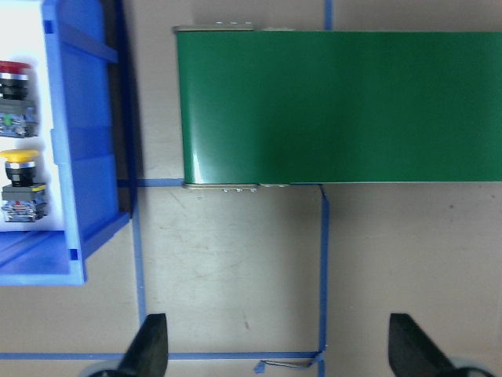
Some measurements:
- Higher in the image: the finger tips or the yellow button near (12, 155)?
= the yellow button near (12, 155)
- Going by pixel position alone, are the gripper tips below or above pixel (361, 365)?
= above
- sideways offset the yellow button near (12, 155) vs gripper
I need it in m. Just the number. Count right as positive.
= -0.269
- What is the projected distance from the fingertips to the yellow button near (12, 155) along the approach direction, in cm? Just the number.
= 23.2
